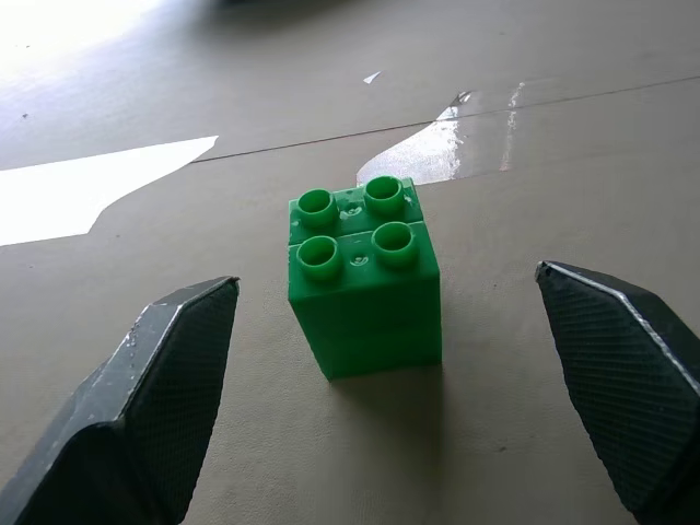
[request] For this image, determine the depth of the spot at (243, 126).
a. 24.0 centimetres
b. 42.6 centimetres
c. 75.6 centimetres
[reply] a
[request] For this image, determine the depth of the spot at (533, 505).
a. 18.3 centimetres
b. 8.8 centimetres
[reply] b
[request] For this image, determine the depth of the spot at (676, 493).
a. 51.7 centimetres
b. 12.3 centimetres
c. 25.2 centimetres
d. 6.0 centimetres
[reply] d
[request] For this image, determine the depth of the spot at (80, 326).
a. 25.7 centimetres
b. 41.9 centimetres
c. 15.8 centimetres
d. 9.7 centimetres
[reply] c
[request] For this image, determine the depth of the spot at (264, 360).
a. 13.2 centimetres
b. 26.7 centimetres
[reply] a
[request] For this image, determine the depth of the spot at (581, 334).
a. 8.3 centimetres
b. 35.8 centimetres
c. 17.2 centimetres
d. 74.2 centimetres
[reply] a
